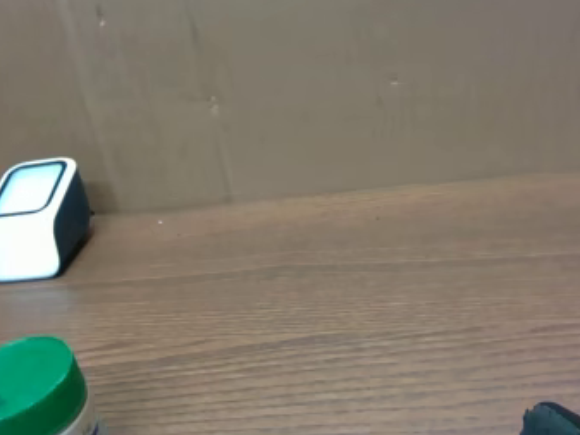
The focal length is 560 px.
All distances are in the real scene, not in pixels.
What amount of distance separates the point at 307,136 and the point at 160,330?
0.919 feet

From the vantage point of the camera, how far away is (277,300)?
18.14 inches

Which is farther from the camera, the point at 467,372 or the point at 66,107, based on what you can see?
the point at 66,107

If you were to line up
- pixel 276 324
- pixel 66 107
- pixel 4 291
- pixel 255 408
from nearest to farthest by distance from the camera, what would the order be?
pixel 255 408 → pixel 276 324 → pixel 4 291 → pixel 66 107

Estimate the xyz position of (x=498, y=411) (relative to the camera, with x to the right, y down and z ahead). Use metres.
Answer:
(0.119, 0.111, 0.324)

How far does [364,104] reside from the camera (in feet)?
1.956

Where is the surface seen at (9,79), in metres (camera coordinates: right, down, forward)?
(-0.326, -0.160, 0.629)

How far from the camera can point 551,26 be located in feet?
1.788

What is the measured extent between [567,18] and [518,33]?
0.141ft

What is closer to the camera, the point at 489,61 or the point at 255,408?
the point at 255,408

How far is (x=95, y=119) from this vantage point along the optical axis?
0.638m

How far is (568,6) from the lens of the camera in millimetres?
535

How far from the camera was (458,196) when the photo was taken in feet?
1.907

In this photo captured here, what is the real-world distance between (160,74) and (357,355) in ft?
1.254

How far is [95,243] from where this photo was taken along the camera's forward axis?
613 millimetres

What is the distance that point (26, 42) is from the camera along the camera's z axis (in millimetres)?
606

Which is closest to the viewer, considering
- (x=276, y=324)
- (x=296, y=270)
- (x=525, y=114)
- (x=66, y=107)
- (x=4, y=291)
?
(x=276, y=324)

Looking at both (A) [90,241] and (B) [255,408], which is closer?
(B) [255,408]

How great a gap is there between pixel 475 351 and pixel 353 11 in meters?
0.349

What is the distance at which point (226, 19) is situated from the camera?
0.573 m

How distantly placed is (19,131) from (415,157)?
46.7 cm

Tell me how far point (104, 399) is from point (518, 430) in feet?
0.865

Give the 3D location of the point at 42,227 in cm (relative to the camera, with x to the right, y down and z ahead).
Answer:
(-24.3, 1.0, 53.1)
